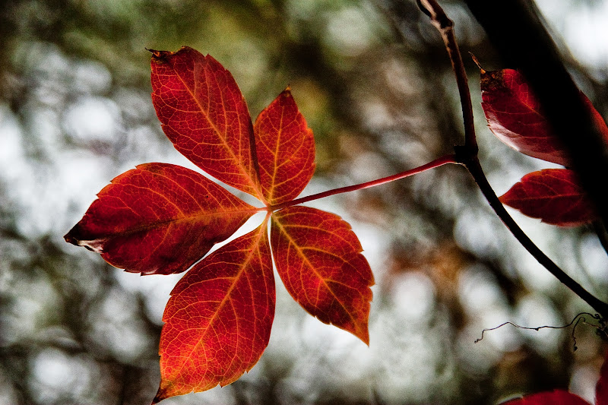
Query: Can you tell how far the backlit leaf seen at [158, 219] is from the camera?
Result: 0.20 meters.
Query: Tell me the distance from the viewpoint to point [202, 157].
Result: 0.21 meters.
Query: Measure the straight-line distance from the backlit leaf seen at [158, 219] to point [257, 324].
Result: 0.06 meters.
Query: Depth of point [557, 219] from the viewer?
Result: 0.21 meters.
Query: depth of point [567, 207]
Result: 0.21 meters.
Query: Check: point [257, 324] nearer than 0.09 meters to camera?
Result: No.
